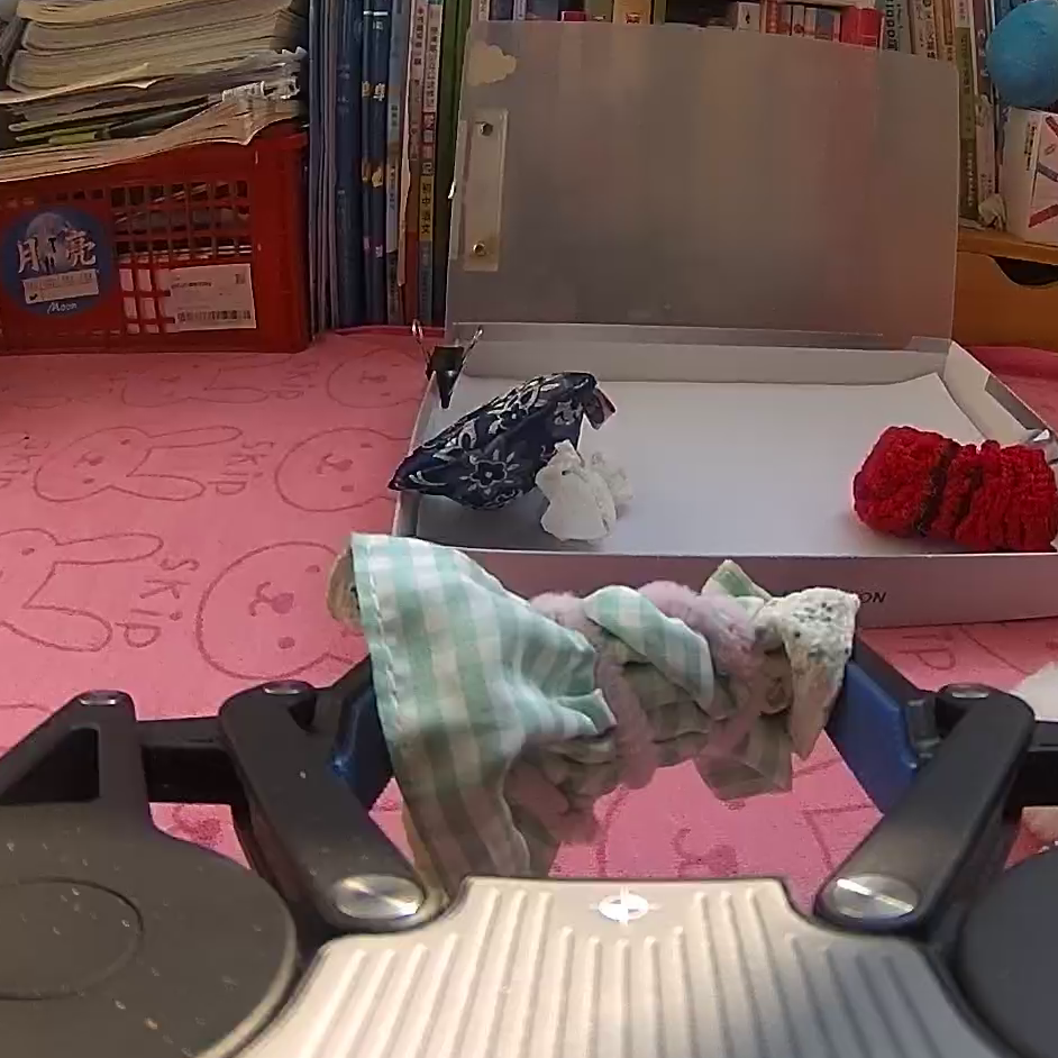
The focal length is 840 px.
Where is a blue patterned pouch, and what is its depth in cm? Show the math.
Location: (489, 457)
Opposite edges: (432, 493), (599, 389)
Size in pixels = √((599 − 432)² + (493 − 389)²) = 197 px
Physical size ≈ 6.8 cm
Depth = focal length × physical size ÷ size in pixels = 840 × 6.8 ÷ 197 = 29.0 cm
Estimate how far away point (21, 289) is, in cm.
46.2
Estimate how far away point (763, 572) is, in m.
0.271
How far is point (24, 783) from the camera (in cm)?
6.8
